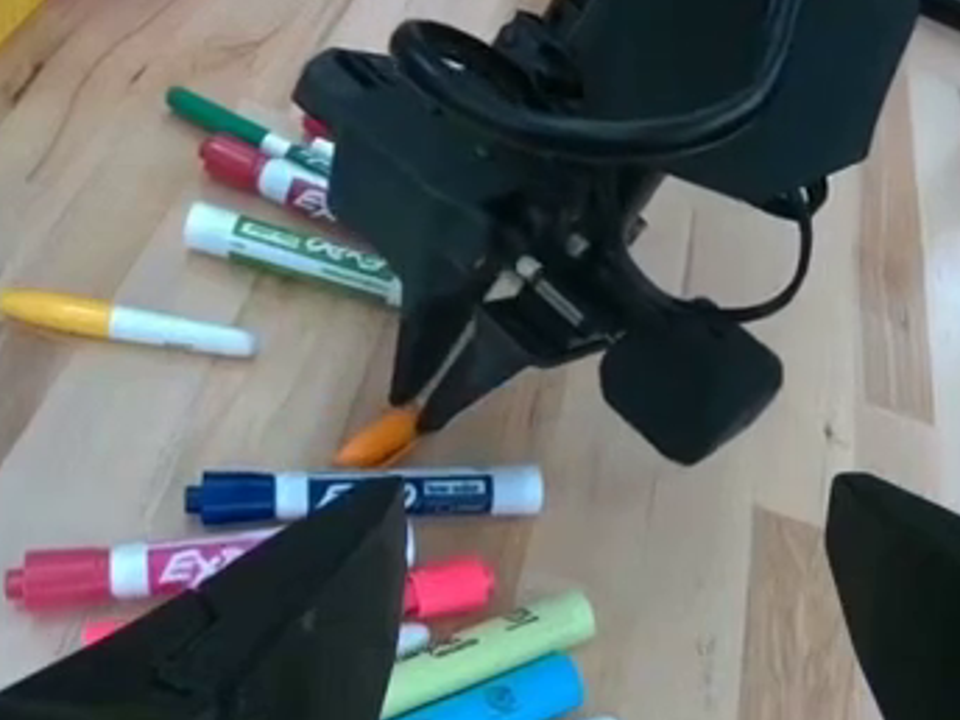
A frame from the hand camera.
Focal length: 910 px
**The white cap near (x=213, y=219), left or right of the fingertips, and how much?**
14.0 centimetres to the left

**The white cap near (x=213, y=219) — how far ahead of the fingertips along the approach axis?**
25.2 centimetres

